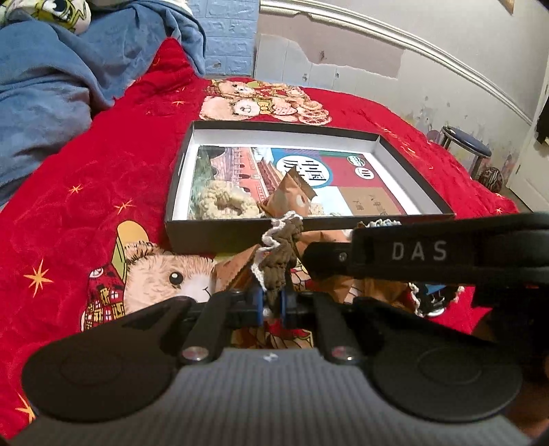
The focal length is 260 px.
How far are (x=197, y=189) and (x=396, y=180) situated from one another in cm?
29.9

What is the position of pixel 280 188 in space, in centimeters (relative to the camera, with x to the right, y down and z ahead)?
(0.9, -2.8, 24.2)

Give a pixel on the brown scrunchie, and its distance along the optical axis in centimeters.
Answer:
(280,261), 13.8 centimeters

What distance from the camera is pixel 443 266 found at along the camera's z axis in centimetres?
6.6

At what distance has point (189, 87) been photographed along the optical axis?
59.1 cm

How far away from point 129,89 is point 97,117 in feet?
0.492

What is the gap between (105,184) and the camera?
266 mm

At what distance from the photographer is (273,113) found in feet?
1.689

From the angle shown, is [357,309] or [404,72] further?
[404,72]

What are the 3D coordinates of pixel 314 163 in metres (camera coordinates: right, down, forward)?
(0.063, -0.079, 0.361)

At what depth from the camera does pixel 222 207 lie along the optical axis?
0.253 metres

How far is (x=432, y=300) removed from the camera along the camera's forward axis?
0.642 ft

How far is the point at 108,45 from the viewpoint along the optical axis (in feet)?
1.366

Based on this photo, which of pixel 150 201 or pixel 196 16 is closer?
pixel 150 201

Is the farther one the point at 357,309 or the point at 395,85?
the point at 395,85

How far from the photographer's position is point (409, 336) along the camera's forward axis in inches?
2.44

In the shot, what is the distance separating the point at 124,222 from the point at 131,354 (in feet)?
0.706

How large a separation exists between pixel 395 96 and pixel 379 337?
4.512 ft
